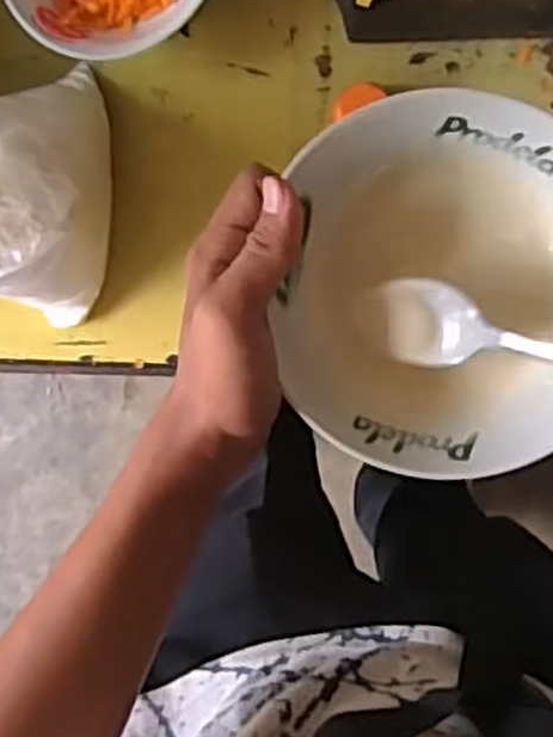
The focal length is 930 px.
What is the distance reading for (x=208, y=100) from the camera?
64.4 centimetres

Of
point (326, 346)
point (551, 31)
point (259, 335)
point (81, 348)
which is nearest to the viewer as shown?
point (259, 335)

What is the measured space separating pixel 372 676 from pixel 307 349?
0.185m

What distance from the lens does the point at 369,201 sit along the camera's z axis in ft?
1.361

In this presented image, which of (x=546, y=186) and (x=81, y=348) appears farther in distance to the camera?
(x=81, y=348)

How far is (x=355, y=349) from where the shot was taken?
0.425 meters

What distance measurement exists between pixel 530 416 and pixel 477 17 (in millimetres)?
324

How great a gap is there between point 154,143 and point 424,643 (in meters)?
0.372

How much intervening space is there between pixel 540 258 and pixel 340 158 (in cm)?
9.9

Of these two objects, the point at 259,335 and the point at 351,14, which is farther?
the point at 351,14

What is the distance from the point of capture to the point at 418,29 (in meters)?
0.619

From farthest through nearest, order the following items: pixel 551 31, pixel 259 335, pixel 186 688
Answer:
pixel 551 31, pixel 186 688, pixel 259 335

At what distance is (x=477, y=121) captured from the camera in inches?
15.62

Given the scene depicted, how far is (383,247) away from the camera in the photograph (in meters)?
0.421

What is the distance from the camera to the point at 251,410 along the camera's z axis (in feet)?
1.280

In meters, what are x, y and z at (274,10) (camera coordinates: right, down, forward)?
(-0.002, -0.247, 0.633)

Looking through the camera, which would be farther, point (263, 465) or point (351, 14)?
point (263, 465)

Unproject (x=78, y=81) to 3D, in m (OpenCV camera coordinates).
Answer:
(-0.141, -0.205, 0.645)

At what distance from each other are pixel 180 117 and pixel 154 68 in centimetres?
3.9

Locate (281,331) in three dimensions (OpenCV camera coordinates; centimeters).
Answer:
(0.2, -1.7, 42.2)

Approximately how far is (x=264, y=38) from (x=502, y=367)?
0.333 meters

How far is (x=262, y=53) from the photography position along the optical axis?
63.8 cm

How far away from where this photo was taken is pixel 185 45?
64.0 cm
